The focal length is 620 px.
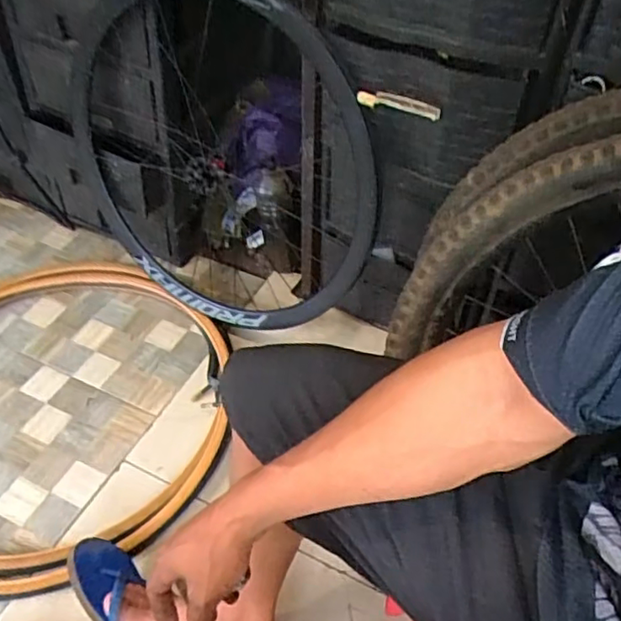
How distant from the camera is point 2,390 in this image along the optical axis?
1165 millimetres

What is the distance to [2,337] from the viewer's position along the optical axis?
1.24 metres

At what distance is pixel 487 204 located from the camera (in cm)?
73.4

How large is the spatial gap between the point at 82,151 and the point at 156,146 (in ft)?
0.48

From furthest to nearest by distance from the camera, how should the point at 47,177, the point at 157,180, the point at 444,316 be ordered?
the point at 47,177
the point at 157,180
the point at 444,316

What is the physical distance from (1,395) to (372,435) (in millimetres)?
969

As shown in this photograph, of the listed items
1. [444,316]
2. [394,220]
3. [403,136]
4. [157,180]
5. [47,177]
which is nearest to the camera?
[444,316]

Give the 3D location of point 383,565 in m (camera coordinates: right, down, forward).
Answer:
(0.059, 0.206, 0.495)

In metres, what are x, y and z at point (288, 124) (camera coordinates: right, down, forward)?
(-0.043, -0.362, 1.199)

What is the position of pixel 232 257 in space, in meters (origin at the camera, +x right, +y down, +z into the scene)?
(-0.180, -0.124, 1.440)

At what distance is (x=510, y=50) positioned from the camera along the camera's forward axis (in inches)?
31.09

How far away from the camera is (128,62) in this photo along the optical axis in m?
1.08

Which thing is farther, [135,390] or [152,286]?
[152,286]

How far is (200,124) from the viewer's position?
3.551 feet

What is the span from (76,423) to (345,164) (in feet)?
2.16

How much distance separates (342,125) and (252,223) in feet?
1.48

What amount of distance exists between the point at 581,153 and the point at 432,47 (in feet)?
0.92

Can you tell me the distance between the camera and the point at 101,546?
0.92 m

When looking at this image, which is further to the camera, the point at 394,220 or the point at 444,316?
the point at 394,220

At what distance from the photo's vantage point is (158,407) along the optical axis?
114.8 cm

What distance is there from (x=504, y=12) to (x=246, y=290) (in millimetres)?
749

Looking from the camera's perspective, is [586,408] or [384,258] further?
[384,258]

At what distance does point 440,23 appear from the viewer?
0.81 m
